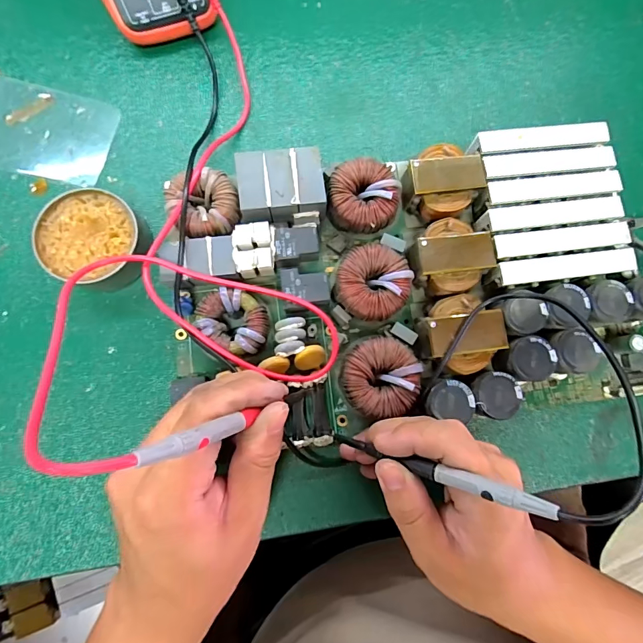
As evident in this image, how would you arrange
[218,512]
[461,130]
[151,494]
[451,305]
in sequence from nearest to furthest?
[151,494], [218,512], [451,305], [461,130]

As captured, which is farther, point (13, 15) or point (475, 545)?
point (13, 15)

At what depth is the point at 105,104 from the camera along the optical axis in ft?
1.020

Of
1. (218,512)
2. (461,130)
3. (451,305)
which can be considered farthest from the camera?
(461,130)

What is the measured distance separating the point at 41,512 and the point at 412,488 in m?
0.237

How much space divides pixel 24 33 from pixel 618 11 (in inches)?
19.35

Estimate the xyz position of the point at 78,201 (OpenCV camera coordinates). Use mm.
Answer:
(-160, -79, 275)

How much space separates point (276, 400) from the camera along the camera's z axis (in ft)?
0.681

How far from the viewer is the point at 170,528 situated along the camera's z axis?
0.581ft

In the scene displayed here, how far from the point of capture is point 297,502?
28.0 centimetres

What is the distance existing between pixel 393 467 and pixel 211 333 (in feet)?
0.444

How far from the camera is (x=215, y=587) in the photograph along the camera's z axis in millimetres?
203

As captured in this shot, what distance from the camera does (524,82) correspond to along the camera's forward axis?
32.0cm

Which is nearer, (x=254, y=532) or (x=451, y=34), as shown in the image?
(x=254, y=532)

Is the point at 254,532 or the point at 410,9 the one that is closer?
the point at 254,532

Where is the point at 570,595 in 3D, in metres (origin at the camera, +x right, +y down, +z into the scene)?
(0.146, 0.159, 0.236)

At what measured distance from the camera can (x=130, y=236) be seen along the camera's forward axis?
274 millimetres

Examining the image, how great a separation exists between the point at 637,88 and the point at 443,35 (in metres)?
0.168

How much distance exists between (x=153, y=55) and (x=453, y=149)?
0.243 meters

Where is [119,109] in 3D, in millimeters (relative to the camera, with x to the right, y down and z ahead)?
(-152, -161, 311)

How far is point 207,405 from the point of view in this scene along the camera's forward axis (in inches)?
7.28

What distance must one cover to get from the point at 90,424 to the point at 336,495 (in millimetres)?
171

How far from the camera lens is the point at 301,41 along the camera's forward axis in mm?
321
